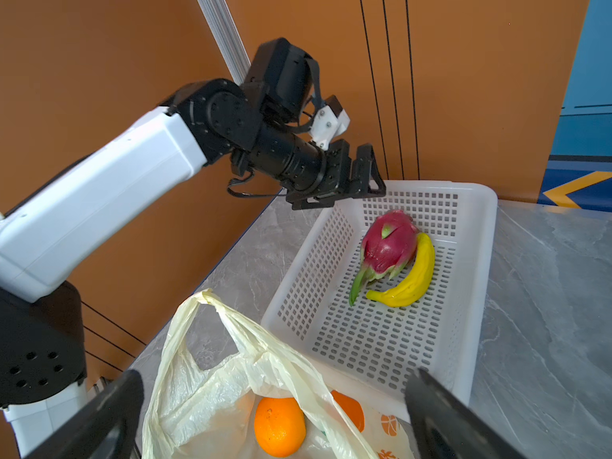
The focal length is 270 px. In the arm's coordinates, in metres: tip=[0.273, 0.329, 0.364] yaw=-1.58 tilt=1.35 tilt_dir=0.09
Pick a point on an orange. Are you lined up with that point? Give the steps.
Orange: at (278, 421)
Spot straight below the gripper: below the picture
Error right in the picture ≈ -0.121 m
Error up in the picture ≈ 0.078 m
Picture right, in the arm's axes = (cos(yaw), sin(yaw)) = (cos(-1.58), sin(-1.58)) = (-0.009, -1.000)
Picture up, in the arm's axes = (-sin(yaw), cos(yaw)) = (1.000, -0.009)
Move = error right × picture right + error up × picture up = -0.121 × (-0.009, -1.000) + 0.078 × (1.000, -0.009) = (0.079, 0.120) m
New position = tip + move = (0.273, 0.329) + (0.079, 0.120) = (0.352, 0.449) m
Distance to move = √(0.079² + 0.120²) = 0.144 m
Lined up (within 0.02 m)? 0.144 ≥ 0.02, so no
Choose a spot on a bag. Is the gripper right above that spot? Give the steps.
Bag: at (199, 438)
Spot straight below the gripper: below the picture
Error right in the picture ≈ -0.186 m
Error up in the picture ≈ 0.050 m
Picture right, in the arm's axes = (cos(yaw), sin(yaw)) = (cos(-1.58), sin(-1.58)) = (-0.009, -1.000)
Picture up, in the arm's axes = (-sin(yaw), cos(yaw)) = (1.000, -0.009)
Move = error right × picture right + error up × picture up = -0.186 × (-0.009, -1.000) + 0.050 × (1.000, -0.009) = (0.052, 0.186) m
New position = tip + move = (0.273, 0.329) + (0.052, 0.186) = (0.325, 0.515) m
Distance to move = √(0.052² + 0.186²) = 0.193 m
Lined up (within 0.02 m)? 0.193 ≥ 0.02, so no
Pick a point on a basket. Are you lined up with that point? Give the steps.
Basket: at (368, 342)
Spot straight below the gripper: below the picture
Error right in the picture ≈ 0.018 m
Error up in the picture ≈ 0.174 m
Picture right, in the arm's axes = (cos(yaw), sin(yaw)) = (cos(-1.58), sin(-1.58)) = (-0.009, -1.000)
Picture up, in the arm's axes = (-sin(yaw), cos(yaw)) = (1.000, -0.009)
Move = error right × picture right + error up × picture up = 0.018 × (-0.009, -1.000) + 0.174 × (1.000, -0.009) = (0.174, -0.020) m
New position = tip + move = (0.273, 0.329) + (0.174, -0.020) = (0.447, 0.309) m
Distance to move = √(0.174² + (-0.020)²) = 0.175 m
Lined up (within 0.02 m)? 0.175 ≥ 0.02, so no
